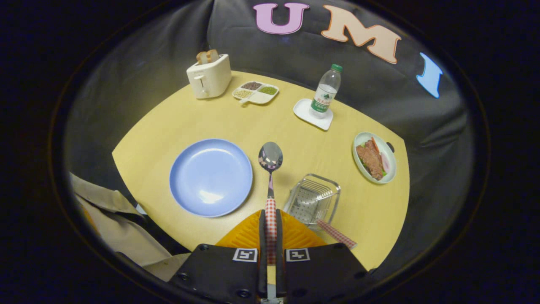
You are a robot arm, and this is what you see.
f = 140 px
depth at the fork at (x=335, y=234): 15.8 cm
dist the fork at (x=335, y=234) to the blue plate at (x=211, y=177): 29.1 cm
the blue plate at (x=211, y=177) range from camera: 30.5 cm
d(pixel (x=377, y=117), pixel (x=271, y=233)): 75.3 cm
